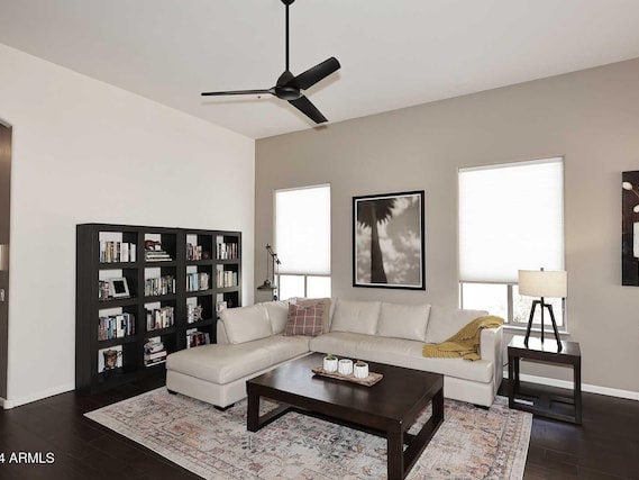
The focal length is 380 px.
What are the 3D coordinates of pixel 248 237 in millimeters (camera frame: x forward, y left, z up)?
(6620, 1206, 38)

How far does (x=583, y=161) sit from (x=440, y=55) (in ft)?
6.31

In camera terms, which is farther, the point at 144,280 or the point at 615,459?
the point at 144,280

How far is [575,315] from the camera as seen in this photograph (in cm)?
406

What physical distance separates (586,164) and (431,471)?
3485 mm

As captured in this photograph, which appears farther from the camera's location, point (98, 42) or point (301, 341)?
point (301, 341)

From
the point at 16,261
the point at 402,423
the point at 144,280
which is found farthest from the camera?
the point at 144,280

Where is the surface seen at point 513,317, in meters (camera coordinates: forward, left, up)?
(4.48, -2.31, -0.92)

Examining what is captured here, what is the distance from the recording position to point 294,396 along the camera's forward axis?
9.59ft

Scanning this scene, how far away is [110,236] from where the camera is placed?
15.6 ft

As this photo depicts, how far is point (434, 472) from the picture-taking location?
8.53 ft

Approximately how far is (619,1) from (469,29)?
1.10 m

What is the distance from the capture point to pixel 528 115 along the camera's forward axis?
4361mm

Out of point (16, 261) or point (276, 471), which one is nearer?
point (276, 471)

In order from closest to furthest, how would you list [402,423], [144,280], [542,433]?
[402,423] < [542,433] < [144,280]

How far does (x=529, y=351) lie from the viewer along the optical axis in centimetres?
357

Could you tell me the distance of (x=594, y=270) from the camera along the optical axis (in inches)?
156

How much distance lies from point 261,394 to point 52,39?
3746 mm

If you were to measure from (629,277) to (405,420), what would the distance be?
2955 mm

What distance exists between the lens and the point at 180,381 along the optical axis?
154 inches

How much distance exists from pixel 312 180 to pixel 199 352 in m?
3.14

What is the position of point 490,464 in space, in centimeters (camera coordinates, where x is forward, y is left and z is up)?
(267, -121, -159)

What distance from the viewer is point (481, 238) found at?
4.66m
